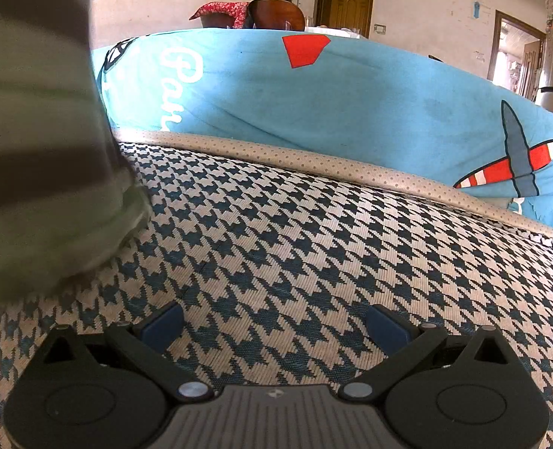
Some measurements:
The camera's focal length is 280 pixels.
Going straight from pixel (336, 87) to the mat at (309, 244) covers 20.6 cm.
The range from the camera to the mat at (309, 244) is 19.8 cm.
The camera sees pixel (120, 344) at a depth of 6.9 cm.
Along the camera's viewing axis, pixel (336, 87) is 29.6 cm out.
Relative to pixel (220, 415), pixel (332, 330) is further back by 9.3 cm.
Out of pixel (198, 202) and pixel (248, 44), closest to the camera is pixel (198, 202).
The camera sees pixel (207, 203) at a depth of 23.1 cm.
